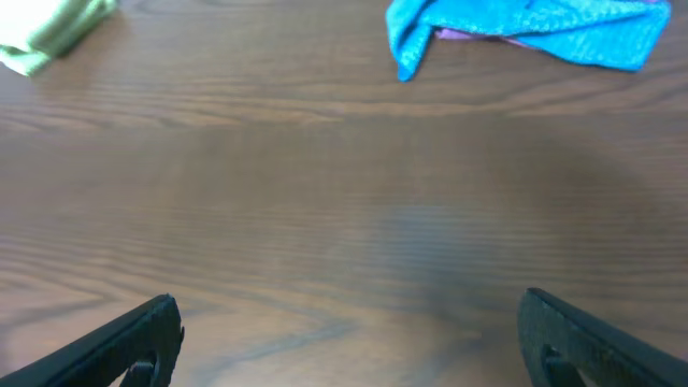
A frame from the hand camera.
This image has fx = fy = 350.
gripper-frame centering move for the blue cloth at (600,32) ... 22 cm right, then 7 cm up
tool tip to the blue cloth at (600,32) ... 35 cm
